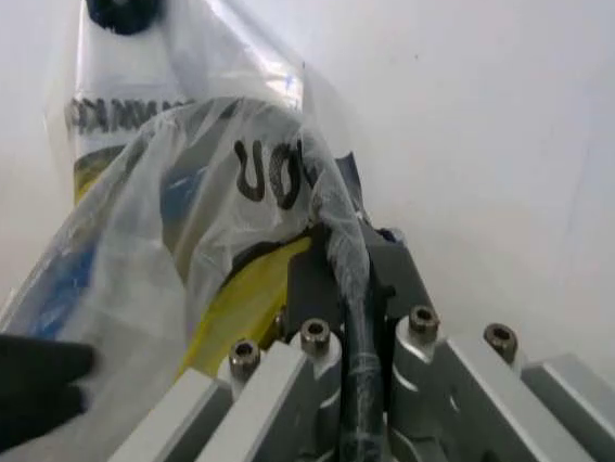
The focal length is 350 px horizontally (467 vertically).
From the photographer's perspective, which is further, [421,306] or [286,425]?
[421,306]

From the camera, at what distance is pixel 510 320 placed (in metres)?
0.351

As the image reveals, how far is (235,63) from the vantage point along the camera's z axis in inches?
11.67

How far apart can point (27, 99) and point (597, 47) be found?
52.8cm

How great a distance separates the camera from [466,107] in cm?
30.4

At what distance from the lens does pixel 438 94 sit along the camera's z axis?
0.999 ft

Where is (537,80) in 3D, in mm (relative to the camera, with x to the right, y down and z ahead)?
(189, -93, 291)

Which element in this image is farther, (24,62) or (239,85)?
(24,62)

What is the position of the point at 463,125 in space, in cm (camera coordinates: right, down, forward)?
(13.6, -6.9, 30.8)

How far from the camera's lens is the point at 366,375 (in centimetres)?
9.5

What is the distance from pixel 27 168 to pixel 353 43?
36.9cm

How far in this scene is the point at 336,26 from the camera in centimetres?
30.1

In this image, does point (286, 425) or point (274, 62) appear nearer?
point (286, 425)

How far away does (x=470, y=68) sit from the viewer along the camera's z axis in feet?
0.970

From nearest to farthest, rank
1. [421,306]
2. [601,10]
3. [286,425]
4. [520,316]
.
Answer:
1. [286,425]
2. [421,306]
3. [601,10]
4. [520,316]

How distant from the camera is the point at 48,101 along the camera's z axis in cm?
35.6

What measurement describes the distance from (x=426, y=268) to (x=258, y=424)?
0.314 meters

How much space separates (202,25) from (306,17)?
0.089 metres

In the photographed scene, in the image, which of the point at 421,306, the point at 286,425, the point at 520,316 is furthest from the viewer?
the point at 520,316

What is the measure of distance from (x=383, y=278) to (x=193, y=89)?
268 millimetres

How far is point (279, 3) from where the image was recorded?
302 millimetres

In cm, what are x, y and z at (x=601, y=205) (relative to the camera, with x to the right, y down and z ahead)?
(25.8, -1.7, 31.0)

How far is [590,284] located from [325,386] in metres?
0.360
